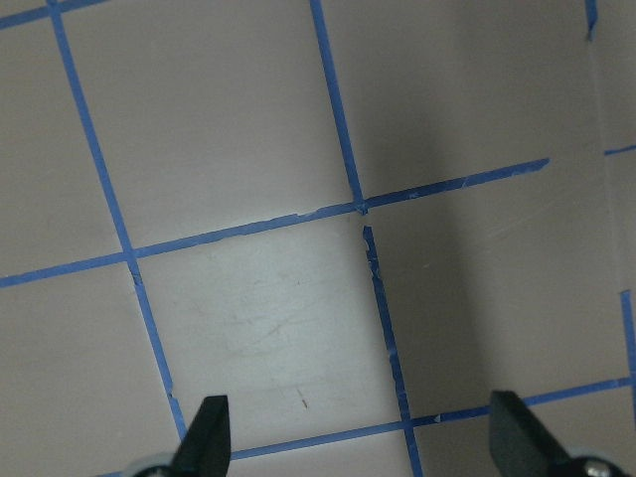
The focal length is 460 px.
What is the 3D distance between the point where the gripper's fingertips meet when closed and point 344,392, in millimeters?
345

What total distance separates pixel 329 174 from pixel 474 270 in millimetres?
175

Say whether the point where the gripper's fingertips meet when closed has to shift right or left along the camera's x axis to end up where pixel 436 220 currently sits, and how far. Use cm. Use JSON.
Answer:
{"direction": "right", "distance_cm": 10.2}

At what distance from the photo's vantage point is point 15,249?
471mm

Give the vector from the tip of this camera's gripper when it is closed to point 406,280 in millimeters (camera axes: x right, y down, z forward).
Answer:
(75, -17, 306)

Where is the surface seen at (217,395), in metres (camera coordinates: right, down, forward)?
(-0.114, 0.170, 0.506)

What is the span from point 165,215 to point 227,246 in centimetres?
6.9

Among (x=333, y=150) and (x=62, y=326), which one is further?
(x=62, y=326)

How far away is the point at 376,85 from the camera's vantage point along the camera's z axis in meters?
0.43

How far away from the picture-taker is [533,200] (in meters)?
0.45

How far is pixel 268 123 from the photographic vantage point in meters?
0.44

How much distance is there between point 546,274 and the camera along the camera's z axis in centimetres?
46.2

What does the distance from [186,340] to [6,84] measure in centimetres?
30.5

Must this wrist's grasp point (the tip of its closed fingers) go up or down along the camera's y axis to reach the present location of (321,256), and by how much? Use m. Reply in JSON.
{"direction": "up", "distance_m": 0.041}

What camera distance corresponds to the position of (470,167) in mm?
445

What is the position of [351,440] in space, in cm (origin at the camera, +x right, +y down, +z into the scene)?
(3.3, 21.7, 49.9)

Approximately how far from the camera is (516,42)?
42.4 cm

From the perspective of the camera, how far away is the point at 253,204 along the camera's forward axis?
456 mm

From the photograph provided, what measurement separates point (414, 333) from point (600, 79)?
300 mm

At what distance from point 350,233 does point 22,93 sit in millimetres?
345

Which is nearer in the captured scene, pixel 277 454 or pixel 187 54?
pixel 187 54

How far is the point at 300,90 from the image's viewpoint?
17.17 inches

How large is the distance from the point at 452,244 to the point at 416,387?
15.6cm

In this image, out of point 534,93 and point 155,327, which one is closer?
point 534,93

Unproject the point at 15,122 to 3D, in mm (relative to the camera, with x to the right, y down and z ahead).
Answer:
(-298, -115, 448)
